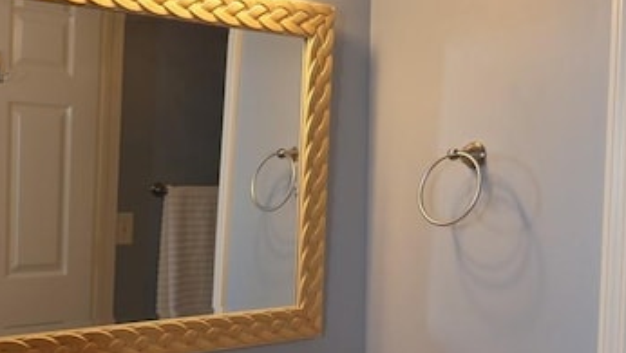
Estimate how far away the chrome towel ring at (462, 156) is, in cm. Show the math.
Edge pixels: (451, 148), (451, 227)
Real span: about 16.3 cm
Span in the image = 227 - 148 = 79 px
Focal length: about 900 px
Distance = focal length * real span / span in the image = 900 * 16.3 / 79 = 185.7 cm
